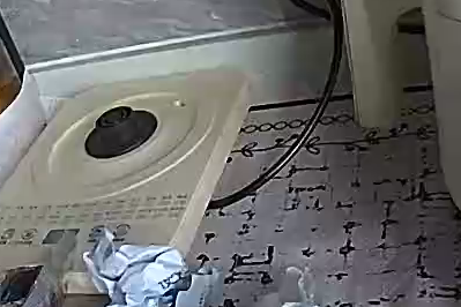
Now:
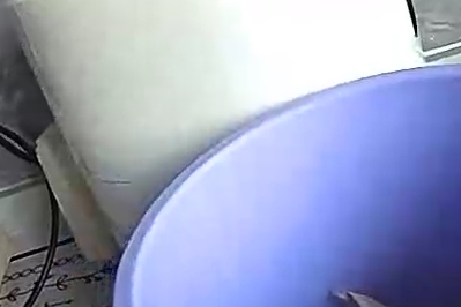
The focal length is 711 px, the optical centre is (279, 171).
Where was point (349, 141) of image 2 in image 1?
out of view
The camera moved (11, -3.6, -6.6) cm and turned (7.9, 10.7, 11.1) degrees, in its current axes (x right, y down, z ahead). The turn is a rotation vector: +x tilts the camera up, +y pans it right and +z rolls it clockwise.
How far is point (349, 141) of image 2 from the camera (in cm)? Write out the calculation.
Same point in image 1: out of view, so can't triangulate
Estimated depth ≈ 31.5 cm
